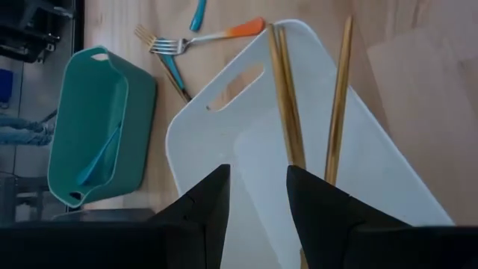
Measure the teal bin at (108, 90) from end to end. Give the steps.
True span ≈ 17.8 cm
Edge pixels: (90, 201), (115, 54)
Apparent span = √((115 − 90)² + (201 − 54)²) = 149 px
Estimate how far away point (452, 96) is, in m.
0.159
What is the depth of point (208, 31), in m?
0.305
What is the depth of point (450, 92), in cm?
16.0
